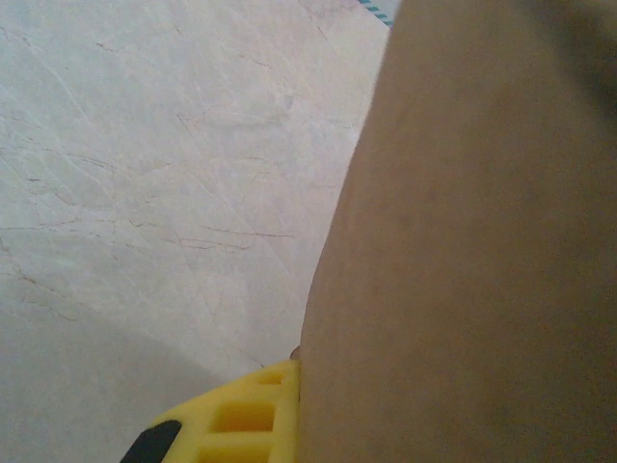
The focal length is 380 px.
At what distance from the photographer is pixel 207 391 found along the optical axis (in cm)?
13.5

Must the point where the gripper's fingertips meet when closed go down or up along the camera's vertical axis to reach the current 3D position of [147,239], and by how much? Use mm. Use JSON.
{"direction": "up", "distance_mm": 33}

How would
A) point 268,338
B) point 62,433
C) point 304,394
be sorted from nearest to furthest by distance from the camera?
point 304,394 → point 62,433 → point 268,338

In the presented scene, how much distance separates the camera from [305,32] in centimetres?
22.7

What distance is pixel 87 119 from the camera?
0.13 m

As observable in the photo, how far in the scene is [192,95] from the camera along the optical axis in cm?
15.9

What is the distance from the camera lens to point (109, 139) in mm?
131

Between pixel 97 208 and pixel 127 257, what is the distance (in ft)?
0.06

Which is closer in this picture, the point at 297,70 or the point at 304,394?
the point at 304,394

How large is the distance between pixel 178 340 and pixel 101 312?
28 millimetres

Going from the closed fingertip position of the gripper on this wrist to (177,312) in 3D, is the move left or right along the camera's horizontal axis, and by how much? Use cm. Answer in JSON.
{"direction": "left", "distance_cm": 4.5}

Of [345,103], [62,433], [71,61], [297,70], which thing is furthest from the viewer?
[345,103]

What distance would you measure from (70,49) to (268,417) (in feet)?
0.44

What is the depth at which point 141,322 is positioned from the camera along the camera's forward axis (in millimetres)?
124

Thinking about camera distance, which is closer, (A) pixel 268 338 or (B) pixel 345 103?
(A) pixel 268 338

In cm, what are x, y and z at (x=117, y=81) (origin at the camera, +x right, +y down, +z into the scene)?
(-6.8, -5.5, 13.7)

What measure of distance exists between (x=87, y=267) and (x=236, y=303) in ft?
0.18

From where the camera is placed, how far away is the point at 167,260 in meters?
0.14

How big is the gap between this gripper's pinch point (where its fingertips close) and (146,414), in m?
0.06

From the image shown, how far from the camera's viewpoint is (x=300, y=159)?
198 mm

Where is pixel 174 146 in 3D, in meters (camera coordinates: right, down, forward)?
(-0.050, -0.034, 0.148)

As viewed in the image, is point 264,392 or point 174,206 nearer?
point 264,392

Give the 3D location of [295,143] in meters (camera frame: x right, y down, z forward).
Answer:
(-0.004, -0.047, 0.199)

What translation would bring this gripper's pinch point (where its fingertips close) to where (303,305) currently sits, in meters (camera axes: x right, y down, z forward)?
(-0.001, -0.001, 0.084)

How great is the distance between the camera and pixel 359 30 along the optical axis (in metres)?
0.28

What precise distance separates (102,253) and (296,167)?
4.10 inches

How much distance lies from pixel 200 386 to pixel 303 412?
0.262 feet
